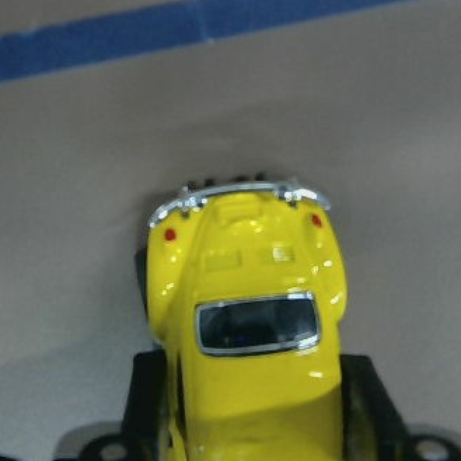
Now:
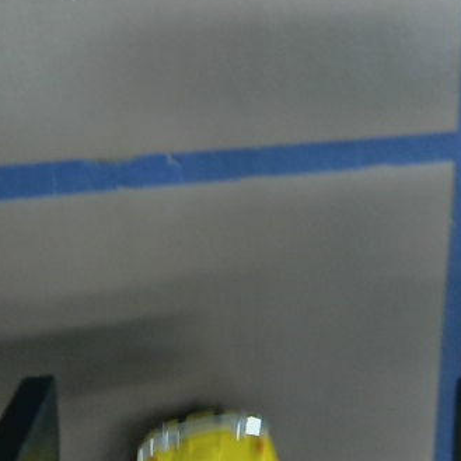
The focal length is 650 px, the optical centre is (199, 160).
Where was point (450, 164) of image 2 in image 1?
out of view
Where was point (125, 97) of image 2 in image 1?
out of view
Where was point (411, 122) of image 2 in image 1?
out of view
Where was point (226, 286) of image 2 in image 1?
out of view
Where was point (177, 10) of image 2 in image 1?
out of view
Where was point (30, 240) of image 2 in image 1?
out of view
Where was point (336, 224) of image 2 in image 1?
out of view
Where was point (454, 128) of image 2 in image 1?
out of view
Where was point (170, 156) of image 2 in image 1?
out of view
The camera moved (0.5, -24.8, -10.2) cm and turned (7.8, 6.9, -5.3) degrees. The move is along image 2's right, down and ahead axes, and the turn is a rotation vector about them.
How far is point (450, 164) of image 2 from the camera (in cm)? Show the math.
In image 1: out of view, so can't triangulate
Depth ~ 20.7 cm
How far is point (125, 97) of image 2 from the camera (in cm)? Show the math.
In image 1: out of view, so can't triangulate
Depth ~ 18.2 cm
